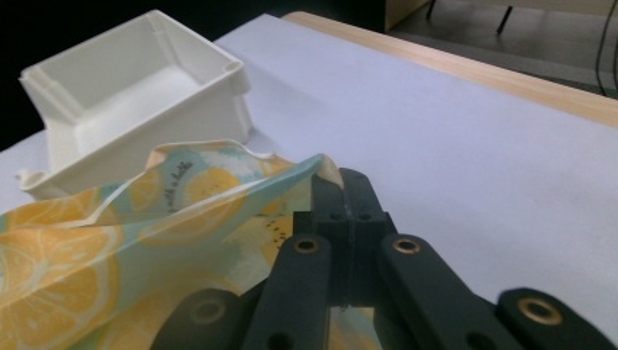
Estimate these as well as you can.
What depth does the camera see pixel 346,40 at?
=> 44.9 cm
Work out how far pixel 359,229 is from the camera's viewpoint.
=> 8.0 cm
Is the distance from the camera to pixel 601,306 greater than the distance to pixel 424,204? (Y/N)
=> N
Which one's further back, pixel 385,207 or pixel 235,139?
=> pixel 235,139
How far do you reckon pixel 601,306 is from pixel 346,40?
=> 39.8 cm
